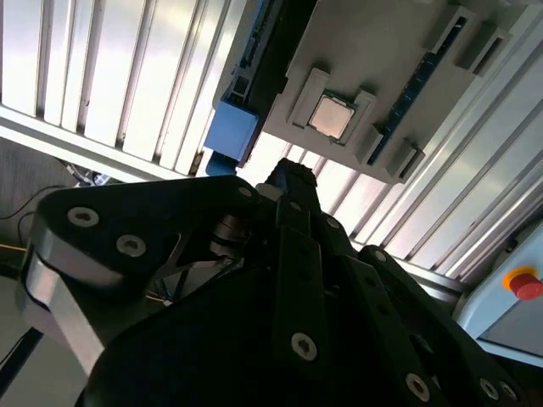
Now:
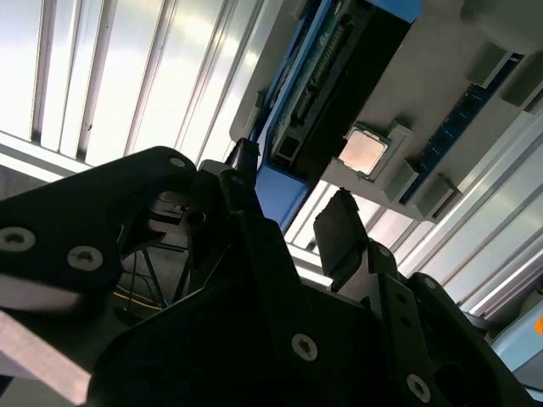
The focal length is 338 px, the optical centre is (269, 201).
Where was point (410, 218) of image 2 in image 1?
[383, 182]
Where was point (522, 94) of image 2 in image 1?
[470, 58]
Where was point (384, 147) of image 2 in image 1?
[351, 112]
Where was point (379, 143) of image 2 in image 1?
[347, 109]
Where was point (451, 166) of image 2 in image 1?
[415, 129]
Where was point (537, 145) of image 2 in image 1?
[493, 109]
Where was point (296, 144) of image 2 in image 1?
[246, 83]
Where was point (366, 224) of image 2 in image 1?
[342, 189]
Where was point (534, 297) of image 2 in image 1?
[502, 256]
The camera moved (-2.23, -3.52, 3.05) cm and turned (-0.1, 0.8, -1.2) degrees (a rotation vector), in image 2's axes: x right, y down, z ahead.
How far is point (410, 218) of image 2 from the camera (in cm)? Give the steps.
Match in image 1: (383, 182)
Lens distortion: small
With the camera's turn undone = (383, 182) rotated by (0.1, -0.8, 1.2) degrees = (378, 184)
Parallax in y = 184 - 218 = -34 px
Pixels from centre = 184 - 201 = -17 px
Depth = (focal length * move down - pixels from centre * move ahead) / parallax = (338 * (-3.52) - (-17) * 3.05) / (-34) = (-1189.76 - (-51.85)) / (-34) = -1137.91 / (-34) = 33.5 cm
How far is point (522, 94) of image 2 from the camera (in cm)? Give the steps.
Match in image 1: (470, 58)
Lens distortion: small
With the camera's turn undone = (470, 58) rotated by (0.1, -0.8, 1.2) degrees = (467, 63)
Parallax in x = 467 - 522 = -55 px
Pixels from centre = 467 - 269 = 198 px
Depth = (focal length * move right - pixels from centre * move ahead) / parallax = (338 * (-2.23) - 198 * 3.05) / (-55) = (-753.74 - 603.9) / (-55) = -1357.64 / (-55) = 24.7 cm
